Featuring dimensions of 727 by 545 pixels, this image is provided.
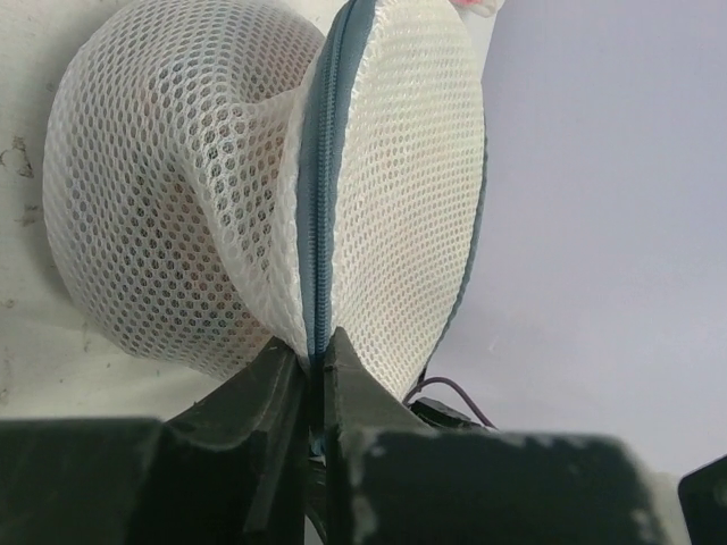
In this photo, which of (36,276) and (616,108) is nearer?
(36,276)

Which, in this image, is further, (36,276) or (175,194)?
(36,276)

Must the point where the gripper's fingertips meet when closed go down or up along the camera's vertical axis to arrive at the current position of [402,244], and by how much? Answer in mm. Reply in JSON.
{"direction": "up", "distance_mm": 29}

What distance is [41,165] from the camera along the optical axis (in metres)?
0.168

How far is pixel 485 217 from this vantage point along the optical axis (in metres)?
0.771

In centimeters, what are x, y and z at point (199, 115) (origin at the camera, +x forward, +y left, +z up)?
(12.5, 4.3, 4.1)

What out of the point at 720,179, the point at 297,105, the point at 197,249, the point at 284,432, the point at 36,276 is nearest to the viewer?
the point at 284,432

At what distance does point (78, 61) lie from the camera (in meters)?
0.148

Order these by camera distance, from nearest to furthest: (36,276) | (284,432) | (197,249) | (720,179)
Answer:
(284,432), (197,249), (36,276), (720,179)

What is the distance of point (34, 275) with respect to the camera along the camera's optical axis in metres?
0.175

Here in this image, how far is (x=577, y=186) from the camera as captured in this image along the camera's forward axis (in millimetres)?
722

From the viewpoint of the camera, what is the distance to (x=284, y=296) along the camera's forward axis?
112mm

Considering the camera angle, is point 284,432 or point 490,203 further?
point 490,203

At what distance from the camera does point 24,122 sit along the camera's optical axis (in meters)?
0.159

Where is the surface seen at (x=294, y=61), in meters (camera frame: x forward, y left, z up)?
(0.160, 0.023, 0.069)

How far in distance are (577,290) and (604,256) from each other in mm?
60

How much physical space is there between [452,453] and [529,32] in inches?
32.96

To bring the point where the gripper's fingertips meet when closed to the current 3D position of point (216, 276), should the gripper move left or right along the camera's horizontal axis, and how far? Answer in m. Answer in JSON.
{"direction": "left", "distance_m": 0.029}

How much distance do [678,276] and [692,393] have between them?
0.157 meters

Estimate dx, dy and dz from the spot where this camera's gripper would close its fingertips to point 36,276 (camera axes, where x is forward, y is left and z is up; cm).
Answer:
(2.7, 10.8, 1.7)

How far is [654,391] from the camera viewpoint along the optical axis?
69.0 centimetres

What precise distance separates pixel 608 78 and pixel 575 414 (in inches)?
18.88

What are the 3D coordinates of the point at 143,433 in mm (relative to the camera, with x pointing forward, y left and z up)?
(33, 15, -11)

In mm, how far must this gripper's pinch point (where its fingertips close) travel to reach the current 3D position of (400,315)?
54

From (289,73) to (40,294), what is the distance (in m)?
0.125

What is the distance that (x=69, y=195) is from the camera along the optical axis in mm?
147
